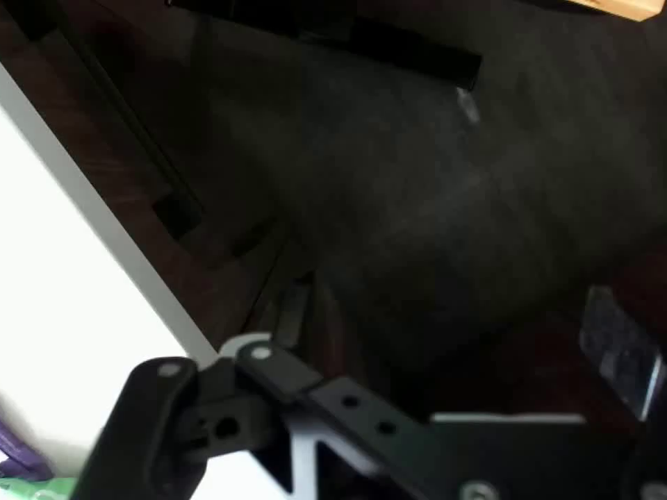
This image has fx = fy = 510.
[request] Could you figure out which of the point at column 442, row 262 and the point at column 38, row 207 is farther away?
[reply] The point at column 442, row 262.
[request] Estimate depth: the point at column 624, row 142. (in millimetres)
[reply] Around 1166 millimeters.
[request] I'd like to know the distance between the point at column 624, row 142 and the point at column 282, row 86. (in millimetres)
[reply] Around 800 millimeters.
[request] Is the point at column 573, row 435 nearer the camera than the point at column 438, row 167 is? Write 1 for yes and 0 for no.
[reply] 1
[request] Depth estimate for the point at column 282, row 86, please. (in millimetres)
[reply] Around 1150 millimeters.
